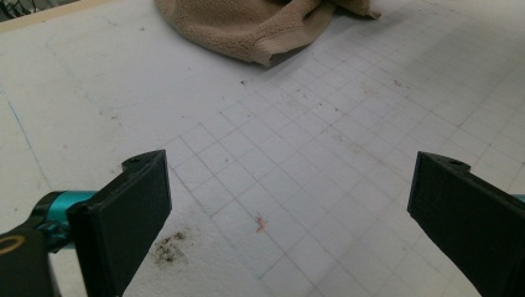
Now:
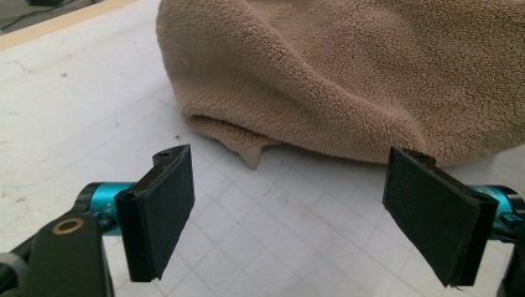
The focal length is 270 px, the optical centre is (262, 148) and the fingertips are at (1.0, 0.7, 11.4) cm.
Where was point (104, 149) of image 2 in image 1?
[178, 87]
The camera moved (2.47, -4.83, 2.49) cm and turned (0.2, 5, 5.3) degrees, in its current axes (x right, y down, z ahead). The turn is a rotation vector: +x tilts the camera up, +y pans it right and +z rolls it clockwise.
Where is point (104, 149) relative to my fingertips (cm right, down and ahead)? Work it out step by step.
In image 1: (178, 87)
Lens distortion: small
With the camera's turn undone = (178, 87) rotated by (-0.2, -5, -5.3) degrees = (146, 95)
Parallax in y = 95 - 149 = -54 px
Pixels from centre = 95 - 148 = -53 px
Depth = (focal length * move down - pixels from centre * move ahead) / parallax = (270 * (-4.83) - (-53) * 2.49) / (-54) = (-1304.1 - (-131.97)) / (-54) = -1172.13 / (-54) = 21.7 cm
Right of the camera = (x - centre x) * depth / focal length = (104 - 262) * 21.7 / 270 = -12.7 cm
Down from the camera = (y - centre y) * depth / focal length = (149 - 148) * 21.7 / 270 = 0.1 cm
Offset = (right, down, depth) - fingertips = (-12.7, 0.1, 21.7) - (1.0, 0.7, 11.4) = (-13.7, -0.6, 10.3) cm
Between the fingers? no
